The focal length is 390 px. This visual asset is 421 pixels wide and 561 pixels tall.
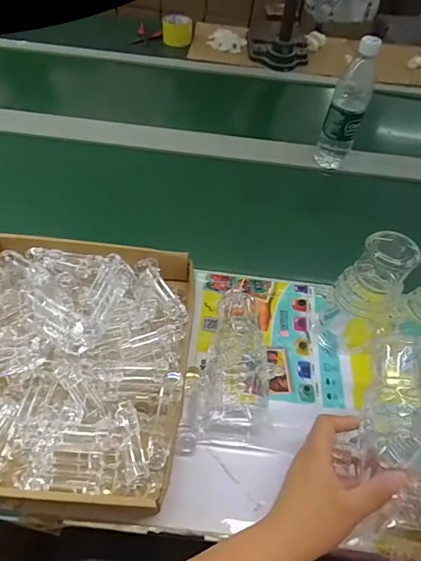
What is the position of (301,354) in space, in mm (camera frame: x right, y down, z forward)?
(120, 99, 518)

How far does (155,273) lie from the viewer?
504mm

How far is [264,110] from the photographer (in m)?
1.312

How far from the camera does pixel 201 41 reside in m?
1.143

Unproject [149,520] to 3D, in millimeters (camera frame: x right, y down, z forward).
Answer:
(-60, 240, 389)

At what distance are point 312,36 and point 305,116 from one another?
8.88 inches

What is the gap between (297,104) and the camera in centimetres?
118.5

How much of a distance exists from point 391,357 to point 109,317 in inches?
12.24

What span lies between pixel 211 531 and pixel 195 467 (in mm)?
60

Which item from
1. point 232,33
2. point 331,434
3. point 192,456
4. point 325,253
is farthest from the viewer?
point 232,33

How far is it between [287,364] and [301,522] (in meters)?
0.209

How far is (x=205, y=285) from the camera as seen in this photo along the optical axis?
22.41 inches

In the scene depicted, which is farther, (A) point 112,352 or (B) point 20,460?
(A) point 112,352

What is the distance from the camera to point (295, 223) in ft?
2.759

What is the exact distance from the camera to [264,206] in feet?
2.873

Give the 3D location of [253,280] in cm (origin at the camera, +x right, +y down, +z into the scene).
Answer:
(6.5, 0.0, 58.7)

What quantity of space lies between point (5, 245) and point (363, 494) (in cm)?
50.7

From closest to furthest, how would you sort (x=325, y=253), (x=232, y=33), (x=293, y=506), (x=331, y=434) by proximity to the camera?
(x=293, y=506), (x=331, y=434), (x=325, y=253), (x=232, y=33)

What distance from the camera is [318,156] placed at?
79.2cm

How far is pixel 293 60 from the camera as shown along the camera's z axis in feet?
3.439

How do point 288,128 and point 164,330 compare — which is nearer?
point 164,330

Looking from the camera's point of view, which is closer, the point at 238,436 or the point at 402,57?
the point at 238,436

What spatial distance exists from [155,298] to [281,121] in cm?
100.2
